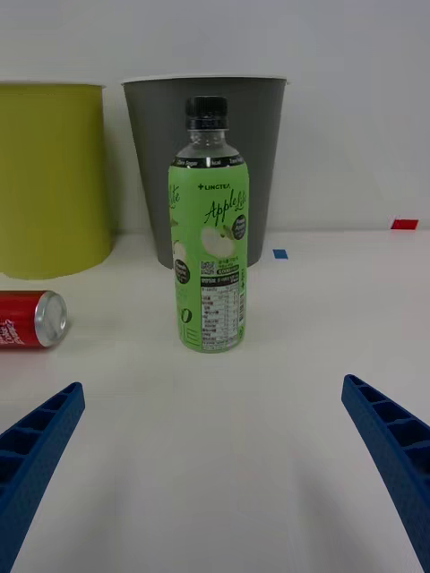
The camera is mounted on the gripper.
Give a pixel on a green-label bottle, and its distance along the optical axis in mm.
(208,242), 272 millimeters
